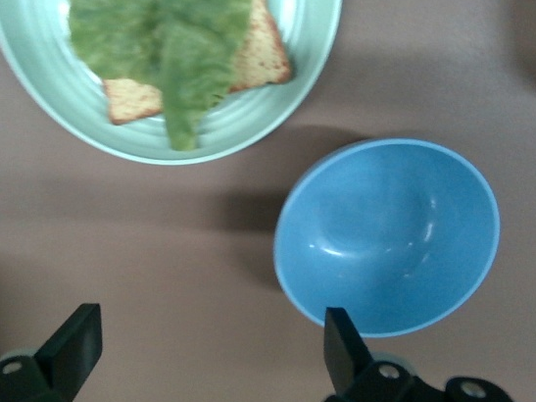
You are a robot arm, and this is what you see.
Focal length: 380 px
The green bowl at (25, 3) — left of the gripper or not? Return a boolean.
True
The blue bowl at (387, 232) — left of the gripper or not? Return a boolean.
False
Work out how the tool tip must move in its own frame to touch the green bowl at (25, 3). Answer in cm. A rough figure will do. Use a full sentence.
Move the gripper 12 centimeters left, 16 centimeters up and 7 centimeters forward.
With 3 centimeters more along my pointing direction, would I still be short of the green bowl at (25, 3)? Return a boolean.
True
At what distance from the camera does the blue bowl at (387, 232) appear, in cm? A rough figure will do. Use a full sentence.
Relative to the camera, the blue bowl at (387, 232) sits at a depth of 28 centimeters.
